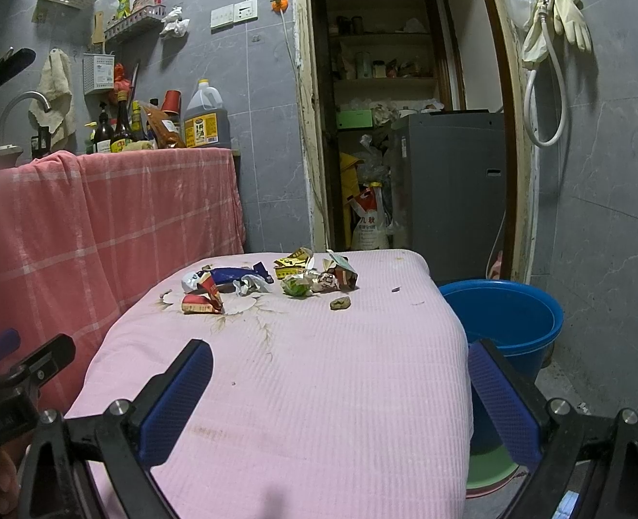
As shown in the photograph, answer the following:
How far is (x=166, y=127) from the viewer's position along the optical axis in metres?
0.740

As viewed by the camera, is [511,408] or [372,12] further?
[372,12]

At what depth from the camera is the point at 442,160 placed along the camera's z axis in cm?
113.9

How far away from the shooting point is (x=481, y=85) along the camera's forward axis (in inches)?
51.05

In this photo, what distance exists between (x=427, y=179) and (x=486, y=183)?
290 millimetres

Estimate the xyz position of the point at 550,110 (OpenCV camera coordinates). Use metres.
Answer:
(0.757, -0.498, 0.660)

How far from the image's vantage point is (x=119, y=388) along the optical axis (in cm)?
22.9

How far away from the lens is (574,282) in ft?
2.240

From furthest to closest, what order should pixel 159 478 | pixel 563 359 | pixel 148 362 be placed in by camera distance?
pixel 563 359 → pixel 148 362 → pixel 159 478

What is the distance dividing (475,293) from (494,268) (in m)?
0.811

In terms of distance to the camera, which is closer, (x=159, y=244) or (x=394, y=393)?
(x=394, y=393)

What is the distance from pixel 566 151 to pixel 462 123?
1.684ft

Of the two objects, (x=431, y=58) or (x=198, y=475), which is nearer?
(x=198, y=475)

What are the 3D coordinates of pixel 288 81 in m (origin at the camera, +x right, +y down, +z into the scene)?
(-0.101, -0.550, 0.796)

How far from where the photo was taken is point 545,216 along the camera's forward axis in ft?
2.584

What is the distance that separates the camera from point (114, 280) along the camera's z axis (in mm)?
403

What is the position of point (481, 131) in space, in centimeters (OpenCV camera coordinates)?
(71.3, -57.0, 108.1)

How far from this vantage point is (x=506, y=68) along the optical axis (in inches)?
28.20

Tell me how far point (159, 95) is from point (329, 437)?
3.771 ft

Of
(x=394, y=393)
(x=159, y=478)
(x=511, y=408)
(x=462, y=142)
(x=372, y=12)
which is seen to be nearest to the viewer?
(x=511, y=408)

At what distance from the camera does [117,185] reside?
389mm

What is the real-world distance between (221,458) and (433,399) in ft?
0.545

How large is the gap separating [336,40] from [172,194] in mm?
1945
